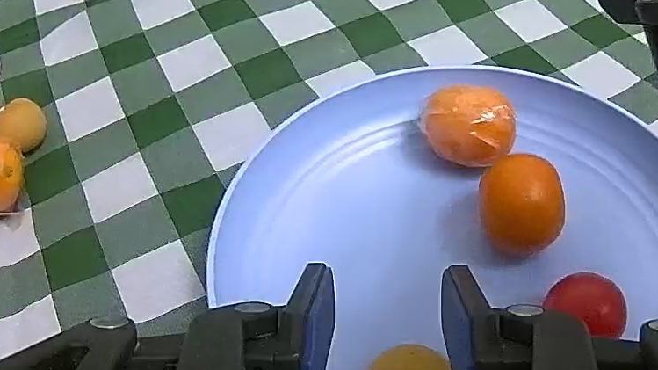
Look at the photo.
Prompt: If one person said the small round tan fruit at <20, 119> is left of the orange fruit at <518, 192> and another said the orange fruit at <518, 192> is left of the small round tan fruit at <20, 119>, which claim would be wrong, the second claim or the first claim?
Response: the second claim

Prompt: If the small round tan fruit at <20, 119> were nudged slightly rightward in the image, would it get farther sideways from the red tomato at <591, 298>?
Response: no

